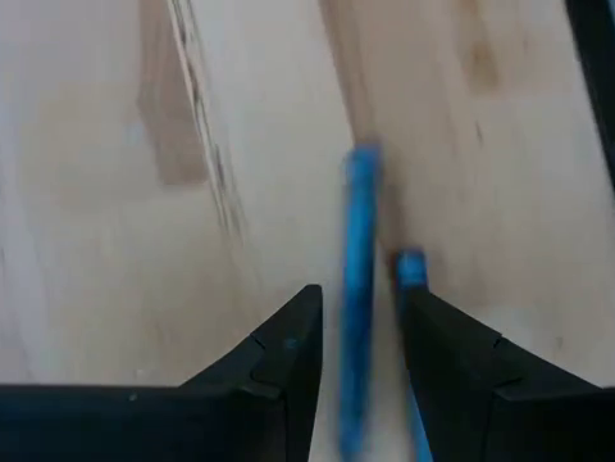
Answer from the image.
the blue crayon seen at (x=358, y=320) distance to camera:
5 inches
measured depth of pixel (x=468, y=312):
5 inches
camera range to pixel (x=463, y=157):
5 inches
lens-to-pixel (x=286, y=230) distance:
5 inches
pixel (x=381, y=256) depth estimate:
5 inches
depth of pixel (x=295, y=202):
5 inches
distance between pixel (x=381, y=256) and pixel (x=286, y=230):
1 inch
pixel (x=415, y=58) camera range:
5 inches
